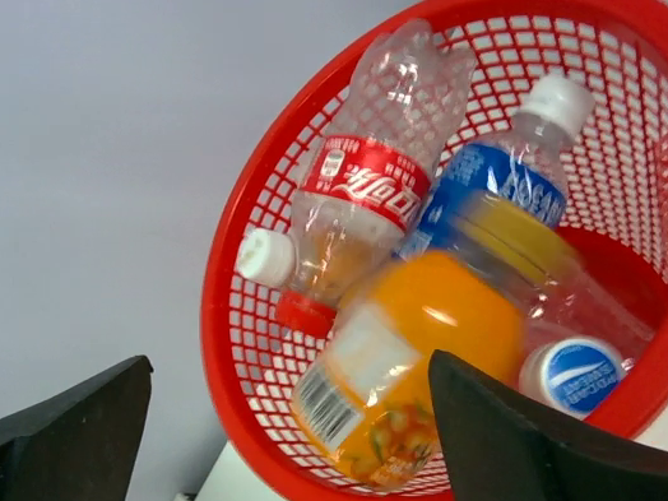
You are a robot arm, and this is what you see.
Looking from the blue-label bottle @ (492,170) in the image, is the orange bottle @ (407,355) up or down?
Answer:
Down.
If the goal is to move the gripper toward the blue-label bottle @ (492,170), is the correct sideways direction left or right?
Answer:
Right.
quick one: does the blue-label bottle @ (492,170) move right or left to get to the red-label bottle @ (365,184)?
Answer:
Left.
